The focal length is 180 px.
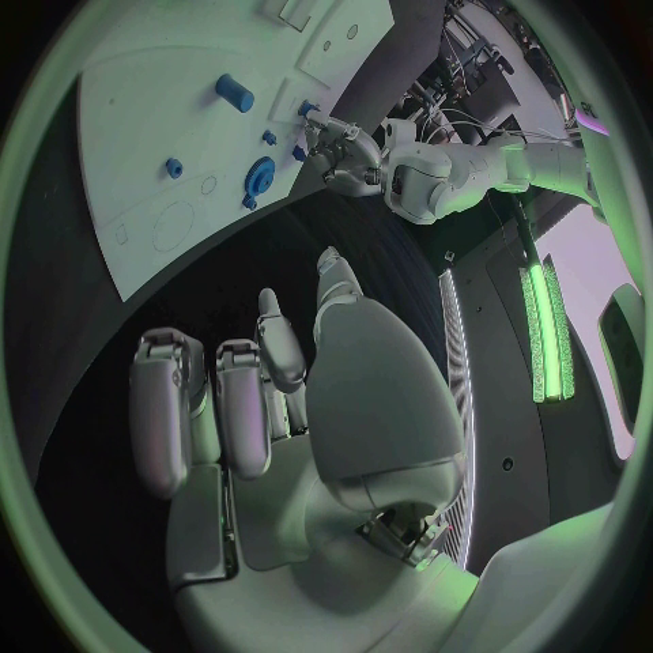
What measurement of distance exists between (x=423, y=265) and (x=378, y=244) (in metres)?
1.137

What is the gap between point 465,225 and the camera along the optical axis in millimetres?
1929

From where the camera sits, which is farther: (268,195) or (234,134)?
(268,195)

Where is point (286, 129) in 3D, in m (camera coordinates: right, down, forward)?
(-0.056, -0.249, 0.222)

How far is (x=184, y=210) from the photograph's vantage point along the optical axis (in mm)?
172

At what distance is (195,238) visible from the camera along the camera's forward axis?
0.227 metres

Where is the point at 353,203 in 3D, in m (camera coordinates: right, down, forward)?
(0.262, -0.829, 1.392)

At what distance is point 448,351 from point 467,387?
43.0 cm

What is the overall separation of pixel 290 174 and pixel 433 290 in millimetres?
2201

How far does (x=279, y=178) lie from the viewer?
12.75 inches

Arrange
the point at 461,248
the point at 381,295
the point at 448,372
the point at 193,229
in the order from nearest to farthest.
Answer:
the point at 193,229, the point at 381,295, the point at 448,372, the point at 461,248

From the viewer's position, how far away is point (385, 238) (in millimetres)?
1555

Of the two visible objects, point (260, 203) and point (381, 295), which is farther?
point (381, 295)

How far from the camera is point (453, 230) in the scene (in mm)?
2044

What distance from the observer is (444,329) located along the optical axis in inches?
69.20

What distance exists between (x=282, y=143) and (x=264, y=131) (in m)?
0.059

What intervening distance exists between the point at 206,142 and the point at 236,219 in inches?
6.58

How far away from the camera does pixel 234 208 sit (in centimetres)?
27.0

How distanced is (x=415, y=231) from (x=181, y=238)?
109.28 inches

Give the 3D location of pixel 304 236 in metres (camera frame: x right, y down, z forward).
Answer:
(-0.083, -0.337, 0.809)

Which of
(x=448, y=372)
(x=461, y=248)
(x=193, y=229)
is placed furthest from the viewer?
(x=461, y=248)

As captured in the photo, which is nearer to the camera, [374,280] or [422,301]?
[374,280]

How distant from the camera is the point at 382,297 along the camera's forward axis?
111.2 centimetres
